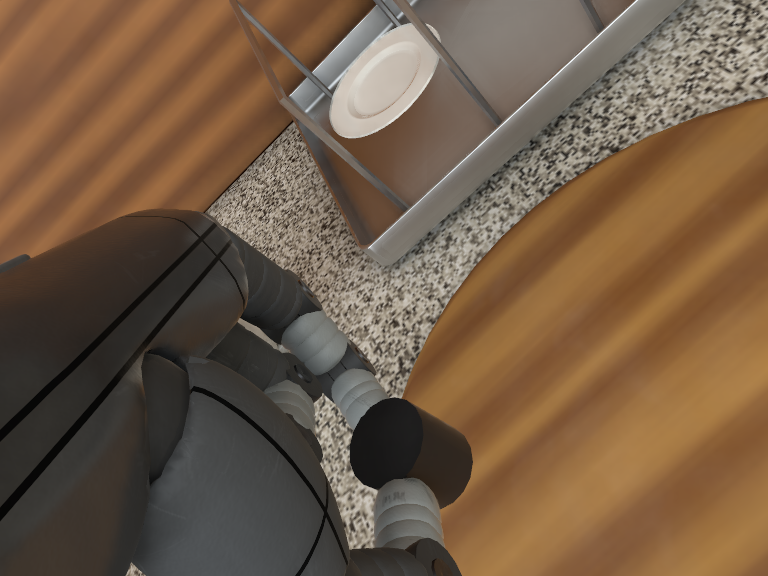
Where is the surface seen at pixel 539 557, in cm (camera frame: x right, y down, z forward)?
(7.2, 12.4, 29.4)

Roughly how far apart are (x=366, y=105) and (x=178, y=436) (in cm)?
41.6

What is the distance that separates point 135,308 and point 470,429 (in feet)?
0.95

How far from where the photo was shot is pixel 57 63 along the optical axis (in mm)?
565

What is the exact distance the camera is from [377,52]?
480 mm

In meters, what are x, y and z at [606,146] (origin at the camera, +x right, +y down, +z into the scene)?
(0.139, -0.089, 0.400)

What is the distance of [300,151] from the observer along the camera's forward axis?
0.64m

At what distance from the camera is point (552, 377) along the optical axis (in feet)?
1.08

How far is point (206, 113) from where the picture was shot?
63.7cm

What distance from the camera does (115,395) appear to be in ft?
0.22

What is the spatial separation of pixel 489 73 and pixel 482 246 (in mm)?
155

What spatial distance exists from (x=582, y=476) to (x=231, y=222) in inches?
18.32

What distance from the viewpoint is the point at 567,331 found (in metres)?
0.34

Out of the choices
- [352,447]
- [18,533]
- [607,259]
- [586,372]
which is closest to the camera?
[18,533]

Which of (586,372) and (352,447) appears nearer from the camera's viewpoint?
(352,447)

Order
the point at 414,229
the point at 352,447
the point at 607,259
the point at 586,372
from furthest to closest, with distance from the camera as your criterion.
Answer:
the point at 414,229
the point at 607,259
the point at 586,372
the point at 352,447

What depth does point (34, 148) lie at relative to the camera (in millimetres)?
604

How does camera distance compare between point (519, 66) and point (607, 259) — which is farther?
point (519, 66)

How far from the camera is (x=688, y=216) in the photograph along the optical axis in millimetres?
325

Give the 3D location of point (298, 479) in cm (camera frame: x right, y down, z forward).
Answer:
(-1.1, 2.4, 8.1)

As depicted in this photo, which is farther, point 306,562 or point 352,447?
point 352,447

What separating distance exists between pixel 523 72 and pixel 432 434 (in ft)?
1.30

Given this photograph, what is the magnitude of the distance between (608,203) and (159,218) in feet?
1.00
